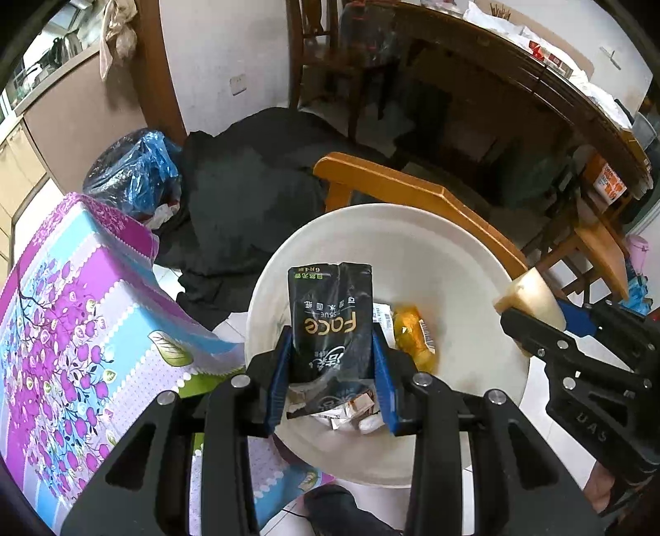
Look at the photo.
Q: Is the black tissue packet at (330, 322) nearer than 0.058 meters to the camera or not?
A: no
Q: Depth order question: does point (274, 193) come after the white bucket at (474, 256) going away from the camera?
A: yes
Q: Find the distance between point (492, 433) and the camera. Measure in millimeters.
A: 48 millimeters
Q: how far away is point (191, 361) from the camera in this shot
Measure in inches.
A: 7.2 inches
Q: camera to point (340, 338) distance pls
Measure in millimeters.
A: 104 millimeters
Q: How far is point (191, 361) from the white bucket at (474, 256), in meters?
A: 0.286 meters
